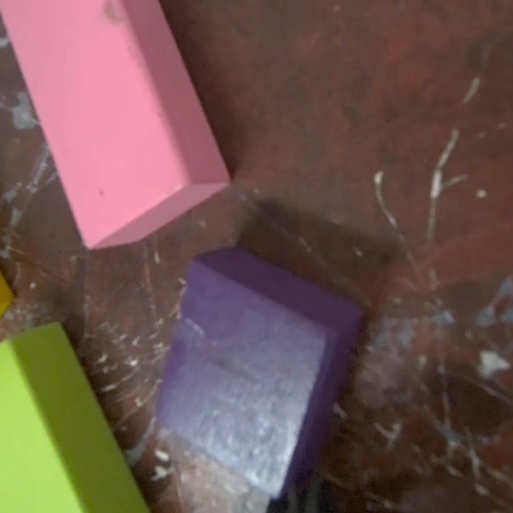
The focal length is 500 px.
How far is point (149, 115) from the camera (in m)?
0.089
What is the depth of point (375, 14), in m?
0.086
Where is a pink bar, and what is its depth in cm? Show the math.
Position in the image: (107, 78)
Edges: (28, 90), (170, 33)
Size in the image = sqrt((170 - 28)**2 + (90 - 33)**2) = 153 px
Physical size ~ 3.1 cm
Depth = focal length * physical size / size in the image = 500 * 3.1 / 153 = 10.1 cm
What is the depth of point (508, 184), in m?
0.079
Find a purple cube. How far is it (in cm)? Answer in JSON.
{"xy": [257, 364], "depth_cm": 8.3}
